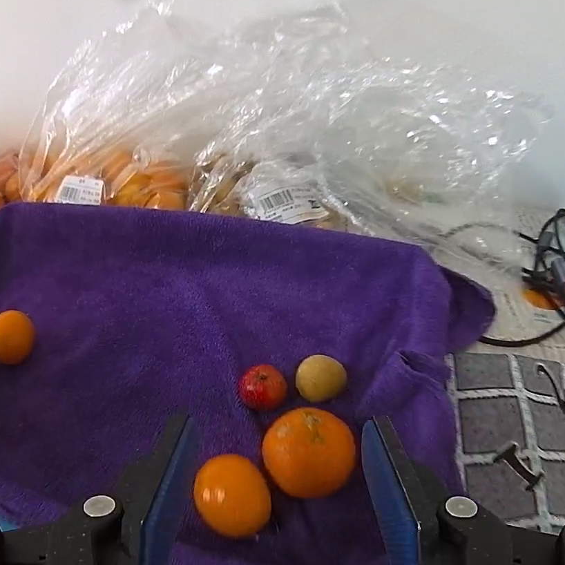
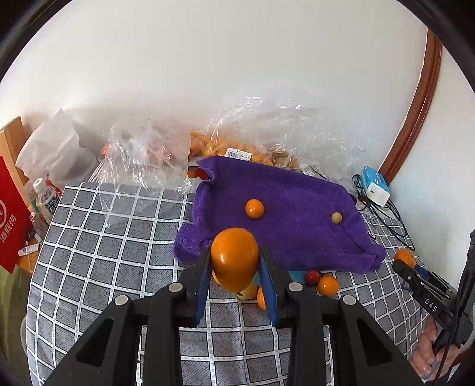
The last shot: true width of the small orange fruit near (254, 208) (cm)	3
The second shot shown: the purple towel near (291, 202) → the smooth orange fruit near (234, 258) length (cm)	29
